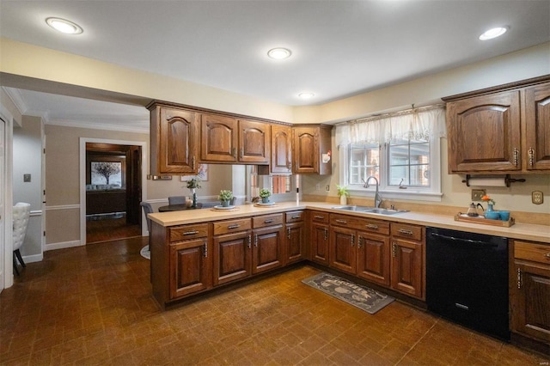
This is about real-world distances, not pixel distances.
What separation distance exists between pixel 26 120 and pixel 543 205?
21.5 feet

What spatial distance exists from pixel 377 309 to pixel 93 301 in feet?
9.68

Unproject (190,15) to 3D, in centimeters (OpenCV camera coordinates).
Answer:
(-58, -115, 175)

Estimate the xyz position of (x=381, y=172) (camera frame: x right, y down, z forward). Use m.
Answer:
(1.48, -0.15, 3.54)

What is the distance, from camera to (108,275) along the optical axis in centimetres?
344

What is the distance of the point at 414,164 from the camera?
128 inches

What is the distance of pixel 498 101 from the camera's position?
2.32m

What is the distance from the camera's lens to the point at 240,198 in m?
5.02

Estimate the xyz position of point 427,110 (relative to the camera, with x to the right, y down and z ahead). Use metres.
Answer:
(1.77, -0.84, 2.96)

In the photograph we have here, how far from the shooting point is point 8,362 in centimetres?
180

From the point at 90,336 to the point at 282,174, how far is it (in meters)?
2.76

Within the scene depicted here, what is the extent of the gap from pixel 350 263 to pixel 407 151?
162 cm

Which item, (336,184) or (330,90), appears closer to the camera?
(330,90)

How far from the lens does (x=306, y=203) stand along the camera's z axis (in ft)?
13.2

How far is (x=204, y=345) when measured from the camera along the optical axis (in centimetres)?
200

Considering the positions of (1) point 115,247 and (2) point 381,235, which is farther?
(1) point 115,247

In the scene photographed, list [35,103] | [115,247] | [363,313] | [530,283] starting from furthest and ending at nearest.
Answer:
[115,247], [35,103], [363,313], [530,283]

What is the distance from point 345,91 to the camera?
330 centimetres

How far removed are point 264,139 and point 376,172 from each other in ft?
5.48

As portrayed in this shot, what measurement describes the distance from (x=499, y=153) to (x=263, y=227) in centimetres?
249

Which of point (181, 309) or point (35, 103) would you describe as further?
point (35, 103)

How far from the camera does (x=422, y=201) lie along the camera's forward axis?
309 cm

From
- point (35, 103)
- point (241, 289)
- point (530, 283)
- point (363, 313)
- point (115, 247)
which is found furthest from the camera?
point (115, 247)
